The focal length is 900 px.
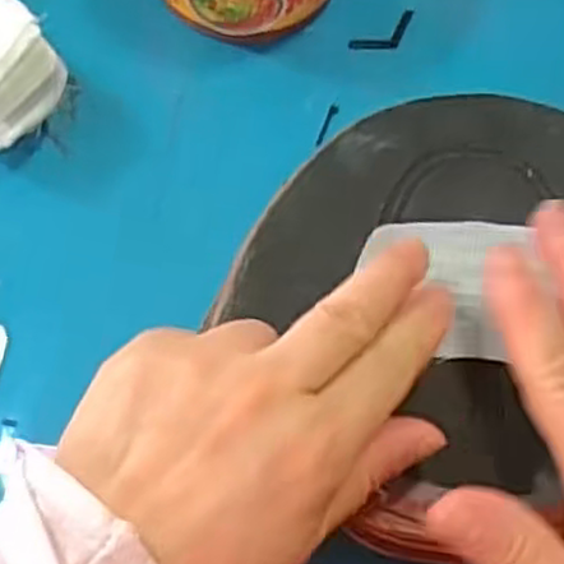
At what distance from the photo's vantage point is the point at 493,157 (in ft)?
1.162

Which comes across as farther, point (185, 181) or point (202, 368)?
point (185, 181)

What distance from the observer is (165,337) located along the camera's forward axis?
0.274 metres

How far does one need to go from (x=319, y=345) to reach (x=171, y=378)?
0.151 feet

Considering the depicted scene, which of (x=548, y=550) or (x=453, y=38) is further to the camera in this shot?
(x=453, y=38)

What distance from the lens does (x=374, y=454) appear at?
28.1 centimetres

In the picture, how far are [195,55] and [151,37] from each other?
0.026 metres

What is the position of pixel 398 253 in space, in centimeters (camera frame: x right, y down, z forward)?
(3.9, -1.0, 30.0)

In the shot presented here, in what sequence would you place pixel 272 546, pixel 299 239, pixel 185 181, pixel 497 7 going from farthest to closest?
pixel 497 7 → pixel 185 181 → pixel 299 239 → pixel 272 546

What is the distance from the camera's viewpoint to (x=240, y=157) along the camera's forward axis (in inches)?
16.95

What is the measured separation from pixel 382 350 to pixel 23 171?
0.216 metres

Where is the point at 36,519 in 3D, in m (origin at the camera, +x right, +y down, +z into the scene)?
(-0.069, 0.066, 0.251)

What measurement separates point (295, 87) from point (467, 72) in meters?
0.087

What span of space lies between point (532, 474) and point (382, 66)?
23.0 cm

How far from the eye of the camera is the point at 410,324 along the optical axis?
29.2 centimetres

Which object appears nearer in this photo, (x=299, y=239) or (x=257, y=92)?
(x=299, y=239)

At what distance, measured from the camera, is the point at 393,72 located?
454 mm

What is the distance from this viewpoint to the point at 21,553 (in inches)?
9.67

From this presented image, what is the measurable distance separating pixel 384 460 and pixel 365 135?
0.459 feet

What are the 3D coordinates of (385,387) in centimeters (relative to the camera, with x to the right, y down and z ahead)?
(3.2, 3.2, 28.0)

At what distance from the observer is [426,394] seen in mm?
317

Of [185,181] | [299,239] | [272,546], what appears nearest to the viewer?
[272,546]

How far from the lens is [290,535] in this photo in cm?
26.1
